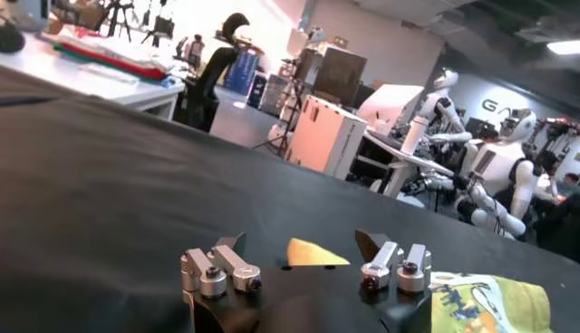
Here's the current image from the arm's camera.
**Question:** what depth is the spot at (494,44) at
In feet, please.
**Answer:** 20.3 feet.

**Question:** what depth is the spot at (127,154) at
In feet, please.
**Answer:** 1.3 feet.

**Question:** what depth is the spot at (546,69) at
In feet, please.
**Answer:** 19.8 feet.

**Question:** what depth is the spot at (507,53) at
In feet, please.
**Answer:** 20.2 feet.

